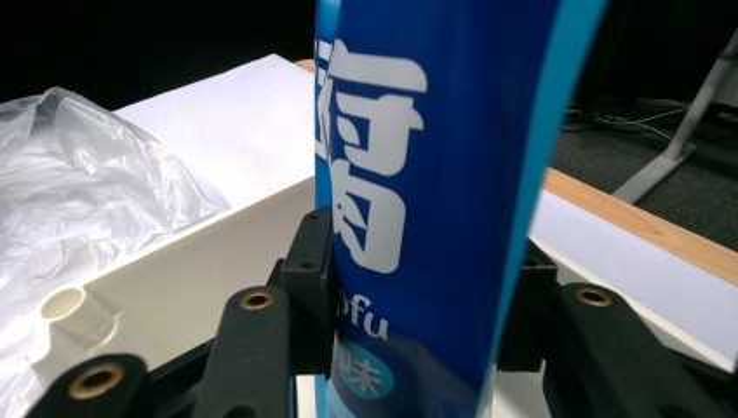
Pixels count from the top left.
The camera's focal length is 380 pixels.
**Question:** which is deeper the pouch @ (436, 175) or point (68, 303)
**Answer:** Point (68, 303)

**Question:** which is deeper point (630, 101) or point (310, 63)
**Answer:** Point (630, 101)

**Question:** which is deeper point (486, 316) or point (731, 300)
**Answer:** Point (731, 300)

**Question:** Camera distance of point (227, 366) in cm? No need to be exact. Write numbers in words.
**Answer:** Five centimetres

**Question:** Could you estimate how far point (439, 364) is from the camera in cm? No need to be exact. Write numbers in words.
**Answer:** Six centimetres

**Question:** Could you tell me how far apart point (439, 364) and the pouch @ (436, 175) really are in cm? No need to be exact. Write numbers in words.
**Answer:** Three centimetres

